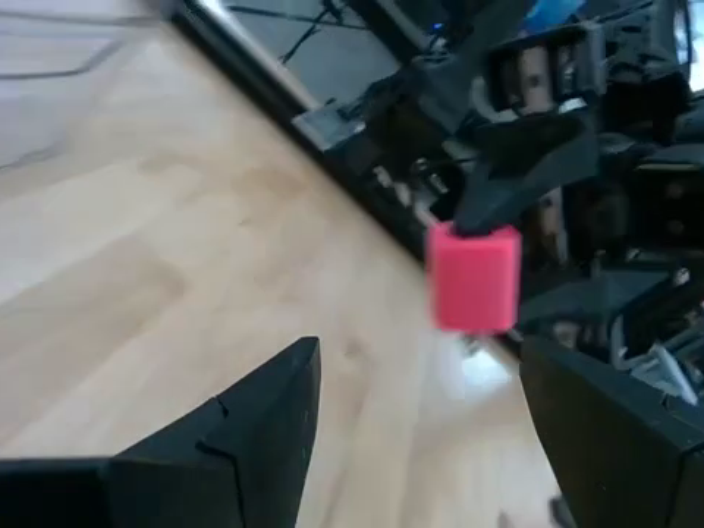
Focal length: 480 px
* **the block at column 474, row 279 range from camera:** 185 mm
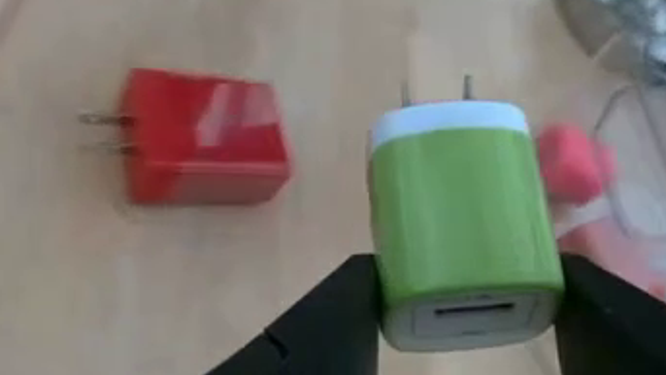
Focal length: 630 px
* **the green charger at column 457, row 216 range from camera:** 93 mm
